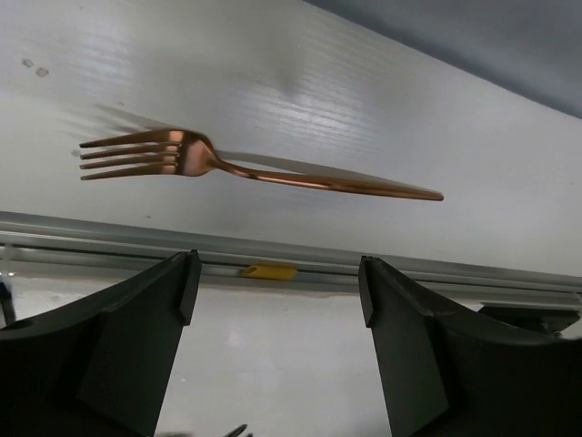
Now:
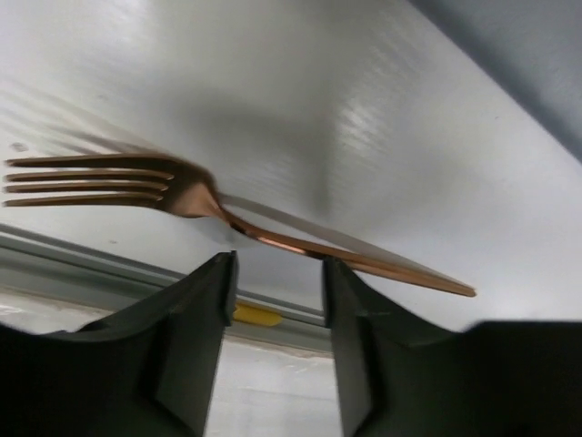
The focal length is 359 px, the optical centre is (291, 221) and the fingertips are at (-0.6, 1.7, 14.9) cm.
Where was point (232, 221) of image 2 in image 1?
[232, 170]
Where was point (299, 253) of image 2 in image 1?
[295, 184]
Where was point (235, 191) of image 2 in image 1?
[230, 147]
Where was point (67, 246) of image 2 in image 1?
[117, 228]
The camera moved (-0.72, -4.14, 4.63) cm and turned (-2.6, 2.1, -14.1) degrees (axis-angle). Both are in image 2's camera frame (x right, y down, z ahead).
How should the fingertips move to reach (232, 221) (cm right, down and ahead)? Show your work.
Same point in image 1: (232, 170)
Lens distortion: small
With the camera's turn undone = (232, 170) rotated by (2.6, -2.1, 14.1) degrees = (234, 138)
Disparity in y = 138 - 221 = -83 px
Pixels from centre = 138 - 221 = -83 px
Depth = (focal length * move down - pixels from centre * move ahead) / disparity = (359 * (-4.14) - (-83) * 4.63) / (-83) = (-1486.26 - (-384.29)) / (-83) = -1101.97 / (-83) = 13.3 cm
Right of the camera = (x - centre x) * depth / focal length = (232 - 291) * 13.3 / 359 = -2.2 cm
Down from the camera = (y - centre y) * depth / focal length = (221 - 221) * 13.3 / 359 = 0.0 cm
From the fingertips = (right, down, depth) - fingertips = (-2.2, 0.0, 13.3) - (-0.6, 1.7, 14.9) = (-1.6, -1.7, -1.6) cm
Between the fingers? no
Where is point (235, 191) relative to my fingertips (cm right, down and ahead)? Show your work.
Same point in image 1: (230, 147)
Lens distortion: small
With the camera's turn undone = (230, 147) rotated by (2.6, -2.1, 14.1) degrees = (238, 115)
Disparity in y = 115 - 191 = -76 px
Pixels from centre = 115 - 221 = -106 px
Depth = (focal length * move down - pixels from centre * move ahead) / disparity = (359 * (-4.14) - (-106) * 4.63) / (-76) = (-1486.26 - (-490.78)) / (-76) = -995.48 / (-76) = 13.1 cm
Right of the camera = (x - centre x) * depth / focal length = (235 - 291) * 13.1 / 359 = -2.0 cm
Down from the camera = (y - centre y) * depth / focal length = (191 - 221) * 13.1 / 359 = -1.1 cm
From the fingertips = (right, down, depth) - fingertips = (-2.0, -1.1, 13.1) - (-0.6, 1.7, 14.9) = (-1.4, -2.8, -1.8) cm
Between the fingers? no
